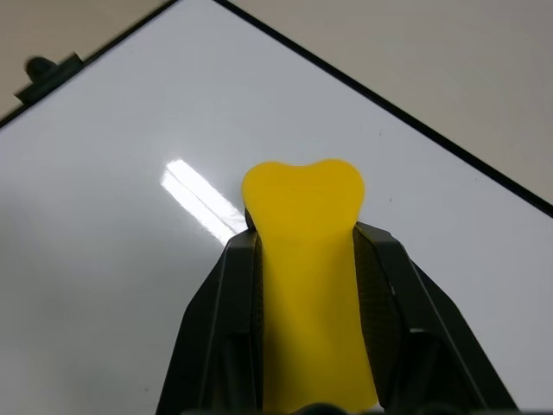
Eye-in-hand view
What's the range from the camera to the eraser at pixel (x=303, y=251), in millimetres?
Somewhere near 92 mm.
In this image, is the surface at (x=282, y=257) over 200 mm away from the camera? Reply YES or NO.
NO.
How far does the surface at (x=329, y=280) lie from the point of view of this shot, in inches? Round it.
That's 4 in.
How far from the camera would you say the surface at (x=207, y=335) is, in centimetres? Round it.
I'd estimate 6 cm.
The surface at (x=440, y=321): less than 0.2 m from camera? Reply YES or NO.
YES.
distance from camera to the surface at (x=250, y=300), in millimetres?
Maybe 65 mm.
